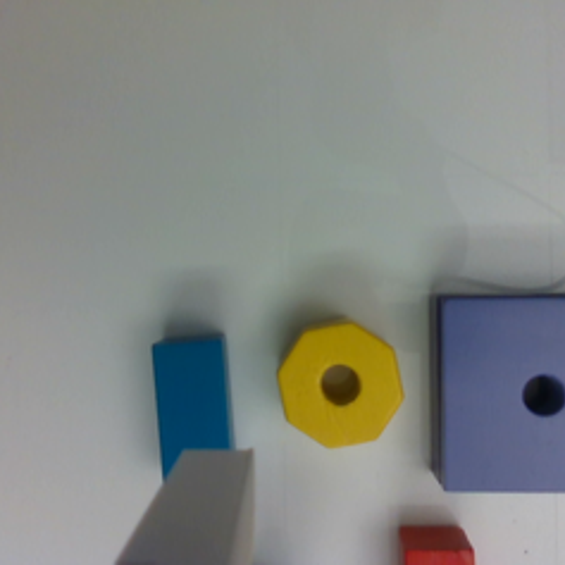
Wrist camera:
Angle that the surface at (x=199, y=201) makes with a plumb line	90 deg
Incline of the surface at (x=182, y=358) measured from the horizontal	2 deg
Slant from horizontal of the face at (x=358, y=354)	1 deg
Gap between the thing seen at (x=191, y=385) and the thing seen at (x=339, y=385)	21 mm
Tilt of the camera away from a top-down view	2 deg
